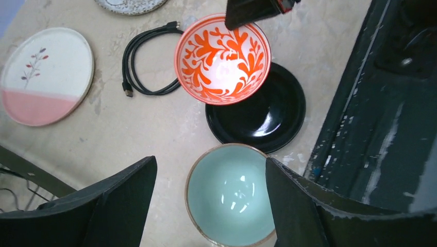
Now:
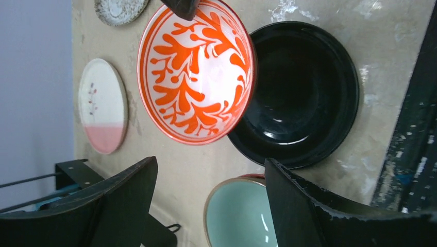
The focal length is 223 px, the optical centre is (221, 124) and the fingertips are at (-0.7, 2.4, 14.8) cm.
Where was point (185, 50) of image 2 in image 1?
[209, 47]
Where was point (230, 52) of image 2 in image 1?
[240, 61]
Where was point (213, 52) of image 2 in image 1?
[227, 57]
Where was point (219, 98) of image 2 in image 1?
[222, 86]
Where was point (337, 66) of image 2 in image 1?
[296, 95]
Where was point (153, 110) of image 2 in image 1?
[180, 73]
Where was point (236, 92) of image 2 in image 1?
[236, 86]
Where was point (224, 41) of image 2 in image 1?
[238, 53]
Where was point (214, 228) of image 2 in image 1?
[192, 187]
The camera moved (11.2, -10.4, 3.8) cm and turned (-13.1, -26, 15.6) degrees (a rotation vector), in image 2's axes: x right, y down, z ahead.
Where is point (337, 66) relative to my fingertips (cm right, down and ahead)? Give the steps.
In image 1: (296, 95)
Lens distortion: small
With the camera's turn undone = (296, 95) rotated by (13.1, 26, -15.6) degrees = (428, -25)
Shift in x = 428 - 337 = 91 px
Pixels from centre = 428 - 221 = 207 px
Depth = (focal length · move right - pixels from centre · move ahead) / shift = (223 · 11.2 - 207 · 3.8) / 91 = (2497.6 - 786.6) / 91 = 1711 / 91 = 18.8 cm
Right of the camera ≈ 9.9 cm
Down from the camera ≈ -5.0 cm
Offset = (right, down, depth) - fingertips = (9.9, -5.0, 18.8) - (-0.7, 2.4, 14.8) = (10.6, -7.4, 4.0) cm
Between the fingers? no
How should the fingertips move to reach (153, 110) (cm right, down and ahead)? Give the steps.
In image 1: (180, 73)
Lens distortion: small
With the camera's turn undone = (180, 73) rotated by (13.1, 26, -15.6) degrees = (262, 15)
Shift in x = 262 - 153 = 109 px
Pixels from centre = 262 - 221 = 41 px
Depth = (focal length · move right - pixels from centre · move ahead) / shift = (223 · 11.2 - 41 · 3.8) / 109 = (2497.6 - 155.8) / 109 = 2341.8 / 109 = 21.5 cm
Right of the camera = (x - centre x) · depth / focal length = (153 - 221) · 21.5 / 223 = -6.6 cm
Down from the camera = (y - centre y) · depth / focal length = (110 - 124) · 21.5 / 223 = -1.3 cm
Offset = (right, down, depth) - fingertips = (-6.6, -1.3, 21.5) - (-0.7, 2.4, 14.8) = (-5.9, -3.7, 6.7) cm
Between the fingers? no
